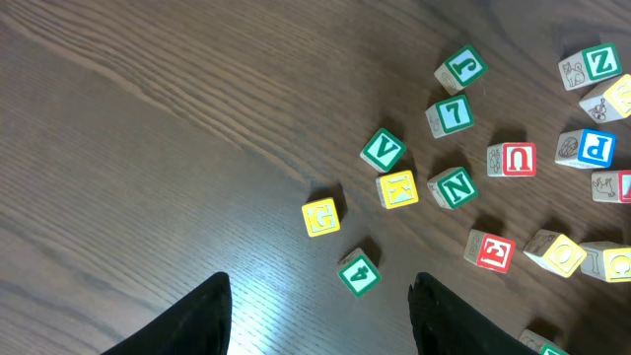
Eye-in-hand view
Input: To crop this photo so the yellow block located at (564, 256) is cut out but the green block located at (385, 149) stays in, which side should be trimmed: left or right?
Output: Right
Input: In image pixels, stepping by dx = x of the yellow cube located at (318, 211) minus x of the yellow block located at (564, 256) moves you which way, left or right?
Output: Left
